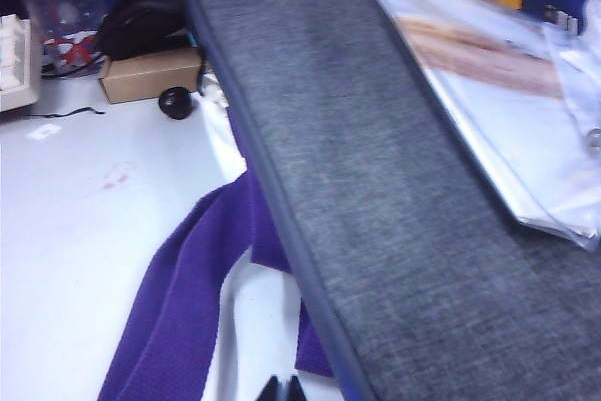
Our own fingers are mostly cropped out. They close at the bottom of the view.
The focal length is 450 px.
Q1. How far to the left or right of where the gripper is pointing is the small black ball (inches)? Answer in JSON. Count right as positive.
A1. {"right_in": -5.2}

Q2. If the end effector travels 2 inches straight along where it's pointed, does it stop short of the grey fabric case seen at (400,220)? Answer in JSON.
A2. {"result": true}

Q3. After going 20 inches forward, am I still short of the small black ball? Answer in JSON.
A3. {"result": false}

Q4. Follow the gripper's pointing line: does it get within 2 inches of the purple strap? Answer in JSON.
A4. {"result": false}

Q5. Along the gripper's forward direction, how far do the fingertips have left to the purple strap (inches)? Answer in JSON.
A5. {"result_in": 3.1}

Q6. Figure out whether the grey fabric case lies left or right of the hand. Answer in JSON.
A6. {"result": "right"}

